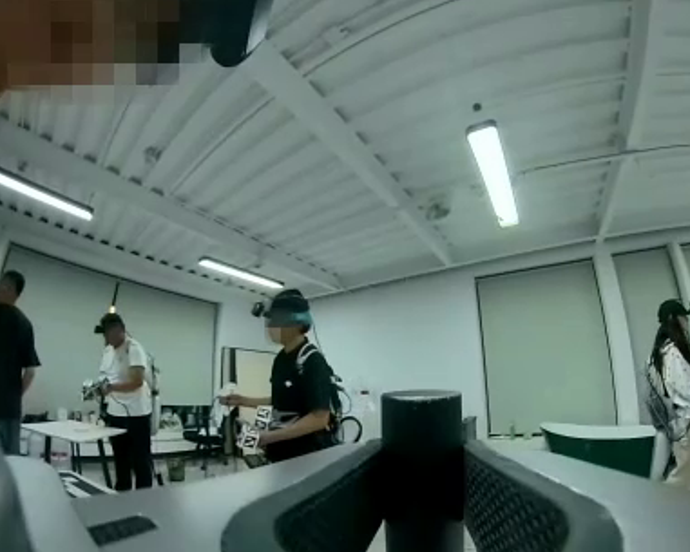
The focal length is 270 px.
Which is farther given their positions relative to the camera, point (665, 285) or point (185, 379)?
point (185, 379)

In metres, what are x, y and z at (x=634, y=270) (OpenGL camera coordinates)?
(4.452, 0.197, -2.787)

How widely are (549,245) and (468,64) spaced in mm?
3086

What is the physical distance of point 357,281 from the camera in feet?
18.12

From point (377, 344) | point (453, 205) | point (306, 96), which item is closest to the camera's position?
point (306, 96)

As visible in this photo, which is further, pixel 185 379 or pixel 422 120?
pixel 185 379

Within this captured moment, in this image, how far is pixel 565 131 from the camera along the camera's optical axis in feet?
6.74

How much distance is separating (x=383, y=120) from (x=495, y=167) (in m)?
1.14

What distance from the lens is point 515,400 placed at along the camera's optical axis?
339.7cm

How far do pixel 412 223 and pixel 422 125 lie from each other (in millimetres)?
1260

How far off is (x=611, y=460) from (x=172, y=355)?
716.6 centimetres

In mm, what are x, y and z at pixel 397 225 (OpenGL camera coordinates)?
(743, 748, -3931)

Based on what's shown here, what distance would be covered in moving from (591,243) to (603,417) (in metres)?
2.82

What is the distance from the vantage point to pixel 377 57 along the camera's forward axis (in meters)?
1.88

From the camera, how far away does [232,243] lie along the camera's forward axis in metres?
4.20

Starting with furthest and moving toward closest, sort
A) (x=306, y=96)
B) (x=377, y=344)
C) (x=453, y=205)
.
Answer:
(x=377, y=344), (x=453, y=205), (x=306, y=96)

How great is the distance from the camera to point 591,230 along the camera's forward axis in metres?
3.13

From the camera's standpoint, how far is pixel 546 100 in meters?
1.86

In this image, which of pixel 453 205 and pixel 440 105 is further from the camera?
pixel 453 205

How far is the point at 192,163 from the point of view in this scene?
302.5cm

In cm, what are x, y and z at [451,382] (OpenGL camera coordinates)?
(169.2, -175.8, -401.6)

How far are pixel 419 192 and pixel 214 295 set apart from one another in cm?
481.7

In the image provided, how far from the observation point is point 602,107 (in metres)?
1.68
